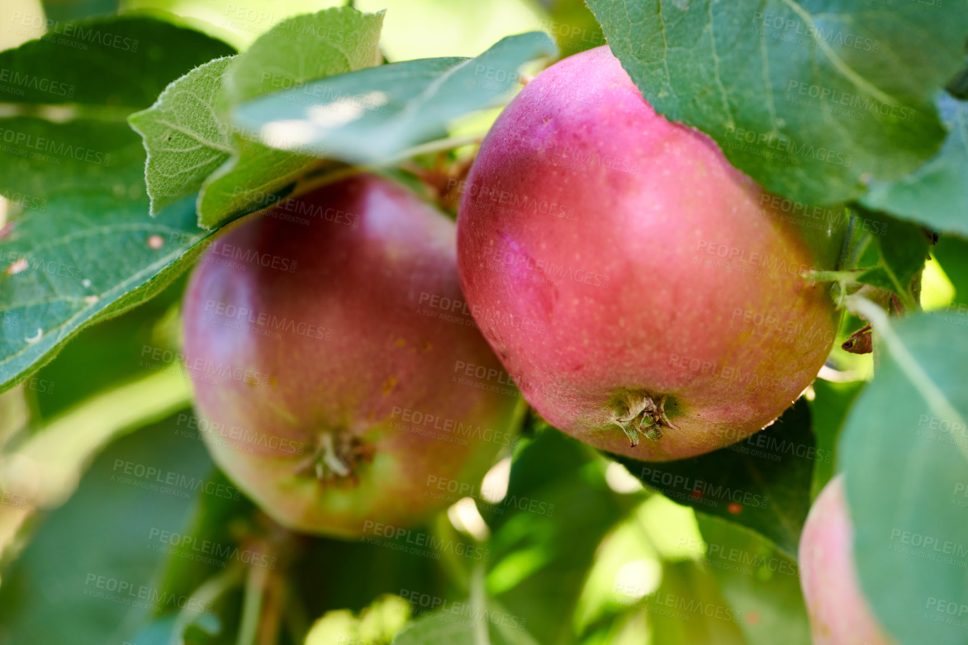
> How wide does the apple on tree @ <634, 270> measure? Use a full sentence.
The apple on tree @ <634, 270> is approximately 0.07 meters in width.
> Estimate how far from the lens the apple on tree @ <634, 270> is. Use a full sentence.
The z-distance from the camera to the apple on tree @ <634, 270> is 0.20 meters.
